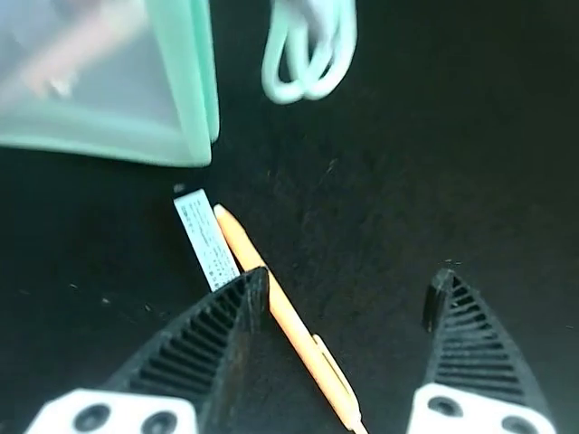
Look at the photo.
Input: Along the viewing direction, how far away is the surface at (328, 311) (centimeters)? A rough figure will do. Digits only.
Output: 24
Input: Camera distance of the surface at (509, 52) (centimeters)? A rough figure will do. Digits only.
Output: 30
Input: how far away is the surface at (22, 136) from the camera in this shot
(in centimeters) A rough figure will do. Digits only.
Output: 23
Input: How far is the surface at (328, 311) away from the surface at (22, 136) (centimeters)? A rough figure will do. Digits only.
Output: 20
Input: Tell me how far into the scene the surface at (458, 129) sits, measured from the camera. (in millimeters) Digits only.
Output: 279
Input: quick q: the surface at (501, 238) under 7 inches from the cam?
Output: No
